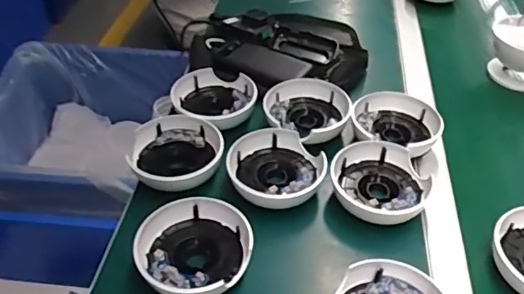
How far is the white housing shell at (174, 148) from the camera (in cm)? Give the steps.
Edge pixels: (125, 156), (221, 156)
True size ≈ 12.1 cm
Apparent size = 221 - 125 = 96 px
Focal length ≈ 500 px
Depth = focal length · true size / apparent size = 500 · 12.1 / 96 = 63.0 cm
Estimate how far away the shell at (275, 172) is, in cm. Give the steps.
Edge pixels: (225, 166), (327, 166)
True size ≈ 12.7 cm
Apparent size = 327 - 225 = 102 px
Depth = focal length · true size / apparent size = 500 · 12.7 / 102 = 62.3 cm
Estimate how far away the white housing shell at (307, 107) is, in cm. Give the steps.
Edge pixels: (262, 107), (351, 107)
True size ≈ 12.7 cm
Apparent size = 351 - 262 = 89 px
Depth = focal length · true size / apparent size = 500 · 12.7 / 89 = 71.3 cm
